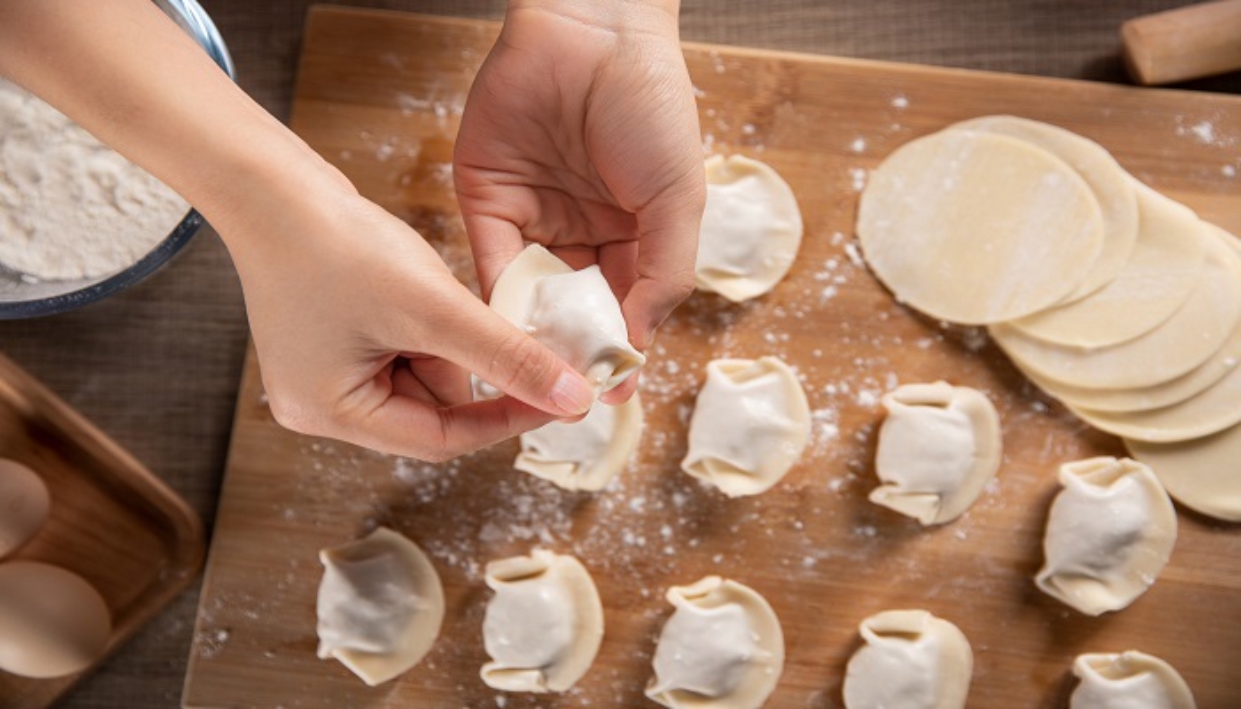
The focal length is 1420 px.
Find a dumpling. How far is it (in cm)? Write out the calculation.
Location: (378, 605)
Endpoints: (374, 685), (380, 527)
Size in pixels = sqrt((380 - 374)**2 + (685 - 527)**2) = 158 px
Physical size ~ 6.0 cm
Depth = focal length * physical size / size in pixels = 1420 * 6.0 / 158 = 53.9 cm
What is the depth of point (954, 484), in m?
0.539
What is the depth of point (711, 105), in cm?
56.8
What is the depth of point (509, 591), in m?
0.533
